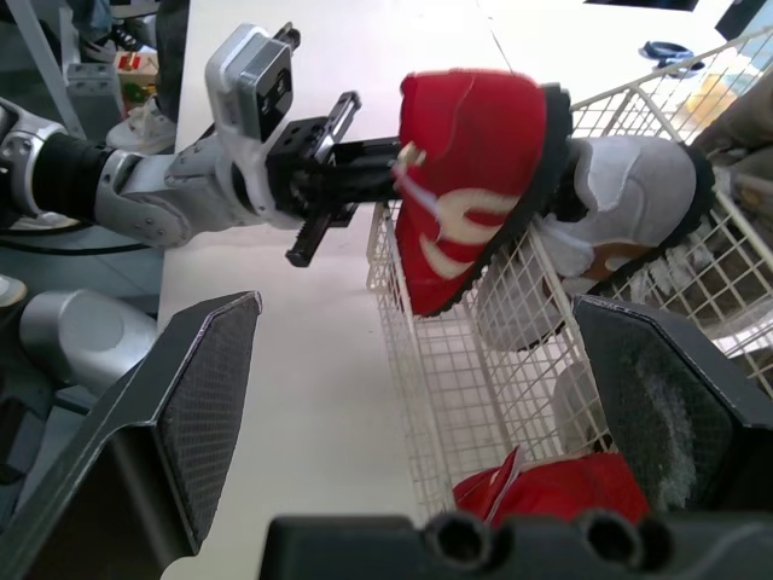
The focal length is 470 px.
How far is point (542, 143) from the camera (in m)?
0.19
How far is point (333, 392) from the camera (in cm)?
32.5
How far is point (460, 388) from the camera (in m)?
0.34
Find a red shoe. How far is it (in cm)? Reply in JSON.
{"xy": [484, 133], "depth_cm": 18.9}
